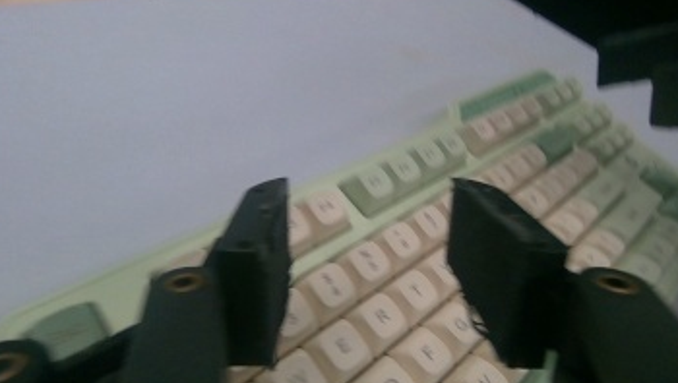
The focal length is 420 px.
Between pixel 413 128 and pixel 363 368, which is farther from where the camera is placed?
pixel 413 128

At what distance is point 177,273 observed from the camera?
74 mm

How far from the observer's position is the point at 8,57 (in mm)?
235

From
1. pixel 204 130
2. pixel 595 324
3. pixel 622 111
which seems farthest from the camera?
pixel 622 111

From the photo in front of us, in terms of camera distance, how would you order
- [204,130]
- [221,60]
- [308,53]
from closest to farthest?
[204,130], [221,60], [308,53]

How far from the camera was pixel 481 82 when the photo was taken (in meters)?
0.36

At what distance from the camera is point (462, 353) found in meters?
0.15

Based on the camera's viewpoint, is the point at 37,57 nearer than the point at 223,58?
Yes

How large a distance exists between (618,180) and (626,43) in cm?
8.2

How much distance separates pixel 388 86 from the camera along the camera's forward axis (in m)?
0.32

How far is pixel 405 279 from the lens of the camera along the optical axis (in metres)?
0.16

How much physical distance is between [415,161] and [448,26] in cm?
27.5

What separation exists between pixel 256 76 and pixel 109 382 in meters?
0.24

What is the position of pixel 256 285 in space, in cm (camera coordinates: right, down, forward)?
(-1.5, 1.7, 7.6)

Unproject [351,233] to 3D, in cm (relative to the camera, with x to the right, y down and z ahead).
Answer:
(0.5, 1.7, 17.1)

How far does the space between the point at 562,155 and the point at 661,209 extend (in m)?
0.06

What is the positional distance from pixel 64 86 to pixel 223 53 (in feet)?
0.33

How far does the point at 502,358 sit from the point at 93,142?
209 mm

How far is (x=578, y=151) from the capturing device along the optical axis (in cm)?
25.5

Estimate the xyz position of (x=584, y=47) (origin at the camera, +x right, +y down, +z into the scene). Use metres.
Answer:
(0.271, -0.160, 0.477)

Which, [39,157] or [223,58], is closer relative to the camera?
[39,157]

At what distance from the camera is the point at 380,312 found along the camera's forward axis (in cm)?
14.6

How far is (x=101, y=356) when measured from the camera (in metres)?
0.07
